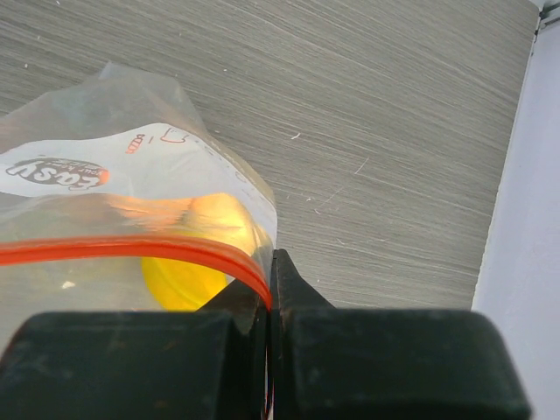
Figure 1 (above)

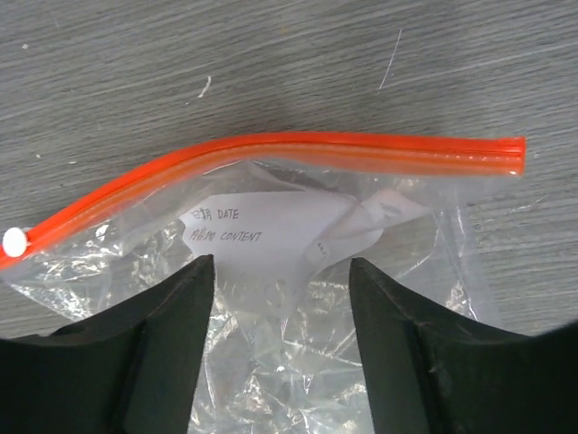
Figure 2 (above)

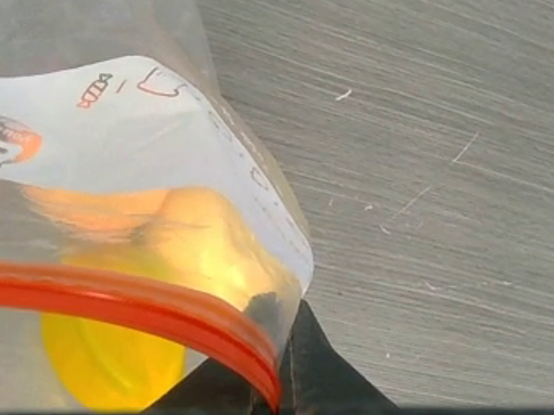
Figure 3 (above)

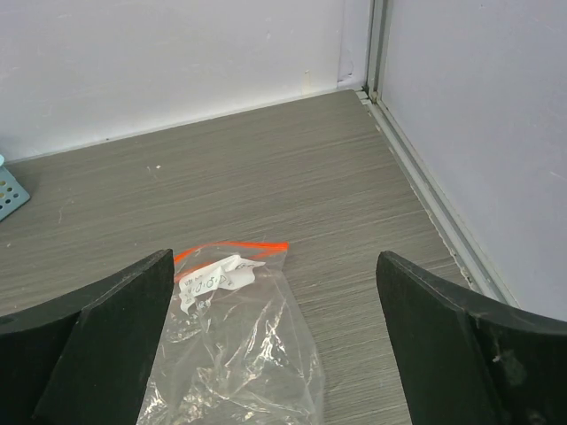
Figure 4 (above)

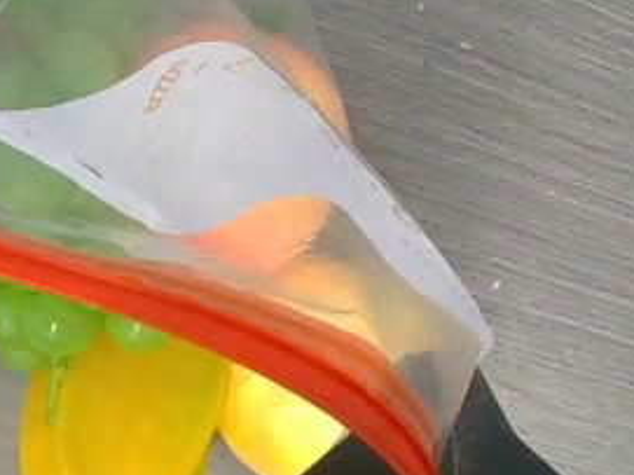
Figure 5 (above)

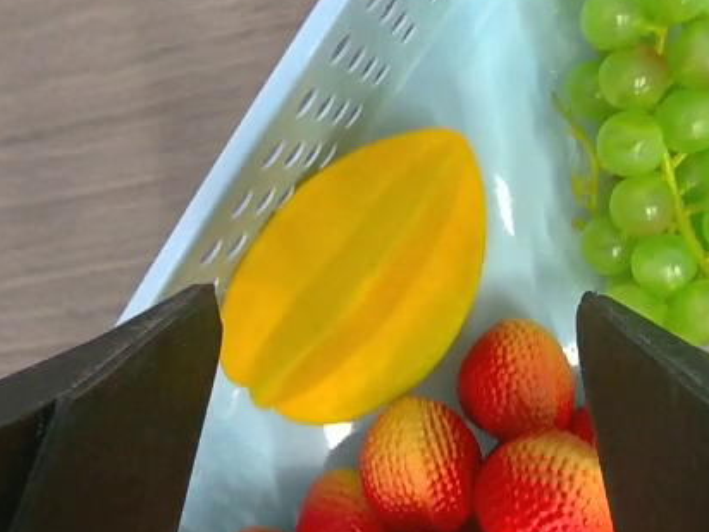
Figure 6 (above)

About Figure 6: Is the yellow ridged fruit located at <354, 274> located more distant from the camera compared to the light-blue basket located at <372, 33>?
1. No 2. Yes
2. Yes
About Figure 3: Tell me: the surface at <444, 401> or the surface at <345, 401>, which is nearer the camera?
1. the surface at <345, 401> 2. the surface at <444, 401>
1. the surface at <345, 401>
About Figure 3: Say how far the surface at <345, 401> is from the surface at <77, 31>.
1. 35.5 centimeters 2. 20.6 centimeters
2. 20.6 centimeters
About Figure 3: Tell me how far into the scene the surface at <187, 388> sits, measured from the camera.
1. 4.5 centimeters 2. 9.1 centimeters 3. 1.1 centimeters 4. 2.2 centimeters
2. 9.1 centimeters
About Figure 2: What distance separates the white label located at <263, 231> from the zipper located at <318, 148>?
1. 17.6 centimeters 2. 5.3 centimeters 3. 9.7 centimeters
2. 5.3 centimeters
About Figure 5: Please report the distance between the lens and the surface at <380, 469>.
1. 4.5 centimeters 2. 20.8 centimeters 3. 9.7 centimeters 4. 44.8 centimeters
3. 9.7 centimeters
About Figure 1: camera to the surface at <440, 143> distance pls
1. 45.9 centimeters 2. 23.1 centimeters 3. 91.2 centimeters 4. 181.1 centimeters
1. 45.9 centimeters
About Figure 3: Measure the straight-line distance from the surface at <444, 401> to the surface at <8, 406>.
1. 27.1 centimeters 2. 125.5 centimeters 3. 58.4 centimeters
1. 27.1 centimeters
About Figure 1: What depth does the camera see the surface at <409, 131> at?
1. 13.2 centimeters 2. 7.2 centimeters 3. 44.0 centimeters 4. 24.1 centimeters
3. 44.0 centimeters
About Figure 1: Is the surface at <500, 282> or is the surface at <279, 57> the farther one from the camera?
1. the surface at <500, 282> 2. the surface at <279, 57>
1. the surface at <500, 282>
